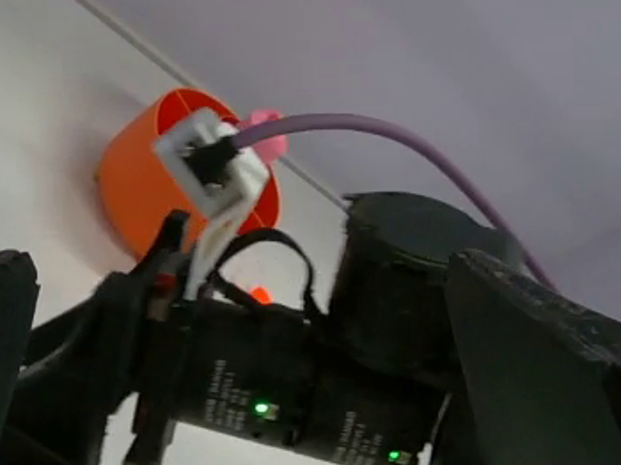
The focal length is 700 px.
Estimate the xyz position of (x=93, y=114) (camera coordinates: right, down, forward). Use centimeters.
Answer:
(-20.1, -10.9, 62.6)

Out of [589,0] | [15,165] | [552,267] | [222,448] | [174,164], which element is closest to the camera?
[174,164]

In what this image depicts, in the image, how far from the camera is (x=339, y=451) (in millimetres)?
295

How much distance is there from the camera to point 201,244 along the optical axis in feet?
0.924

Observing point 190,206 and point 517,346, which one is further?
point 190,206

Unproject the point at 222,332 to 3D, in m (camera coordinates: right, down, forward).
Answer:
(-0.037, 0.041, 0.291)

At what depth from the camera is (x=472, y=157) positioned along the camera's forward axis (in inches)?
37.35

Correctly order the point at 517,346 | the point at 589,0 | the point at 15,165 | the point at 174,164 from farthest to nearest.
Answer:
the point at 589,0 > the point at 15,165 > the point at 174,164 > the point at 517,346

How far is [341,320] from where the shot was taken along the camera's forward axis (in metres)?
0.277

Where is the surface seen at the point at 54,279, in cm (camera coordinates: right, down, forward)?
(-19.0, 3.5, 50.6)

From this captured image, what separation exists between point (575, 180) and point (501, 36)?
0.287 metres

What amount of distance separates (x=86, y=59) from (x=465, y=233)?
500mm

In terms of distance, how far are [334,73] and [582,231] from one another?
0.495 metres

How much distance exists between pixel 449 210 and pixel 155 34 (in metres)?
0.584

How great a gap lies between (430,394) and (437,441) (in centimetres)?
1.8

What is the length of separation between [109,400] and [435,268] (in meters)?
0.130

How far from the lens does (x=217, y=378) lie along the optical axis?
28.7cm

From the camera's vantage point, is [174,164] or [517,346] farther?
[174,164]

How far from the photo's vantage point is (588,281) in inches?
41.93

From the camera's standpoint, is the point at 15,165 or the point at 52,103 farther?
the point at 52,103

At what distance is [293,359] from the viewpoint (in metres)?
0.291

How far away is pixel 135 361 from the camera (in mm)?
269

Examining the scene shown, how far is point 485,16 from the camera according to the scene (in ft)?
2.562
